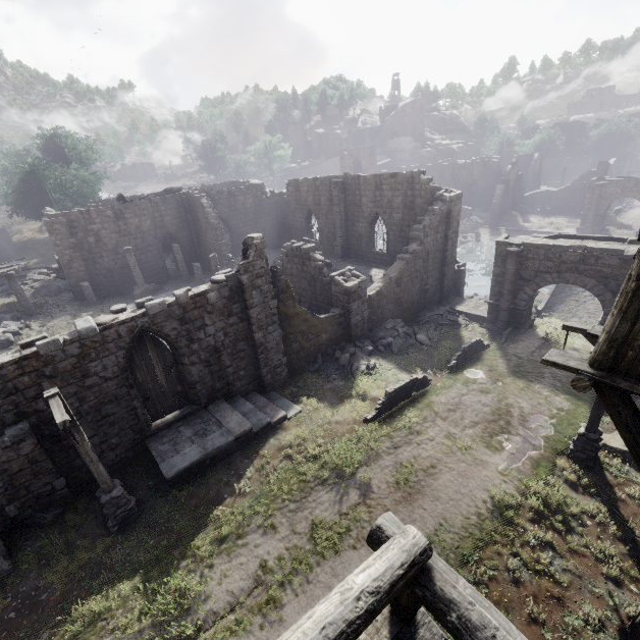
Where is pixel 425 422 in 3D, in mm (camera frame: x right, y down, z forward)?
(4037, 3910, 12435)

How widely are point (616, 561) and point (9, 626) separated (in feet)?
48.5

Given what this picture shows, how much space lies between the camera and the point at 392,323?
1941 cm

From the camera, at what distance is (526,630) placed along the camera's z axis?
6.95 metres

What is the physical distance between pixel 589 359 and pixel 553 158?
285 ft

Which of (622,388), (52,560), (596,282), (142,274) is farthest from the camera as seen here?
(142,274)

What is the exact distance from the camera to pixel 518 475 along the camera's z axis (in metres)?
10.2

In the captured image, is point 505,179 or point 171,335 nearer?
point 171,335

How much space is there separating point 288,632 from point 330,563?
637 centimetres

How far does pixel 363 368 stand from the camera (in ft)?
53.0

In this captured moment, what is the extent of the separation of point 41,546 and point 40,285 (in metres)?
26.2

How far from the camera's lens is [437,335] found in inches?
776

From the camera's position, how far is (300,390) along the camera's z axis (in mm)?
15070

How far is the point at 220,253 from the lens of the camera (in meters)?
27.4

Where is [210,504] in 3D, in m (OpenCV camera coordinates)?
(-3.41, 5.76, 10.18)

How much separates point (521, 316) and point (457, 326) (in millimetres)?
3581

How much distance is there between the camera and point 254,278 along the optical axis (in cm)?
1284

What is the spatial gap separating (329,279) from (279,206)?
20408 millimetres

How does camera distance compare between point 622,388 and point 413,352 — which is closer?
point 622,388

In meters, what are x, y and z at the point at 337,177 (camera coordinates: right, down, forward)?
(1.50, -11.89, 27.25)

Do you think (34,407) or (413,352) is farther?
(413,352)

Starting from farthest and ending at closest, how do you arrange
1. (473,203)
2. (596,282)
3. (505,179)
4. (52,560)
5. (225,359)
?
(473,203), (505,179), (596,282), (225,359), (52,560)

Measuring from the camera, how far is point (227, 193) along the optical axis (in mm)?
31354
